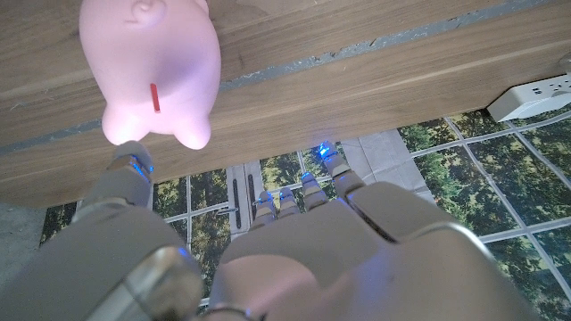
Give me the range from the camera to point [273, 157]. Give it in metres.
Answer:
Roughly 0.551 metres
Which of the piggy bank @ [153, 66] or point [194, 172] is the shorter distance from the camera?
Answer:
The piggy bank @ [153, 66]
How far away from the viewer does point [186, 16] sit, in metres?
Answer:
Roughly 0.166 metres
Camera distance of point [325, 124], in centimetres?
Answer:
Roughly 45.4 centimetres
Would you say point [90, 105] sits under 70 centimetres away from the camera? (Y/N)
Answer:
Y
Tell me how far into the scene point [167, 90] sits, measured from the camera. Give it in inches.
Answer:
Roughly 6.9 inches
